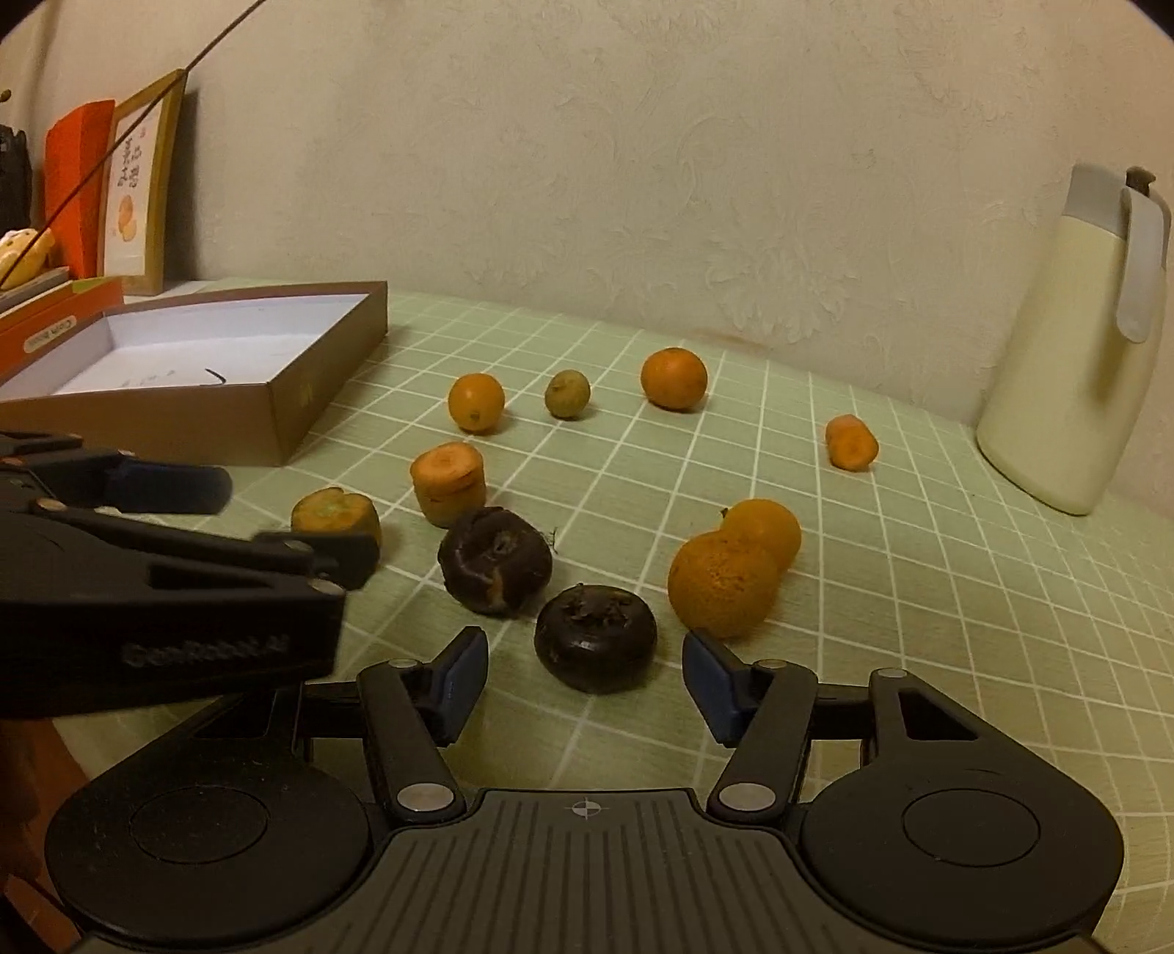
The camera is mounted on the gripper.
Operator: The dark round fruit at x=593, y=634 — how wide is it in reality in cm?
Robot: roughly 3.8 centimeters
Operator: The dark round fruit at x=593, y=634 or the shallow brown box at x=165, y=389: which one is farther away from the camera?
Robot: the shallow brown box
Operator: What's the distance to the small greenish-brown fruit at x=569, y=392 from the camera position in cm?
Robot: roughly 31.1 centimeters
Operator: Determine the distance from the small greenish-brown fruit at x=569, y=392 to the dark round fruit at x=593, y=634. (Unit: cm)
Robot: roughly 18.2 centimeters
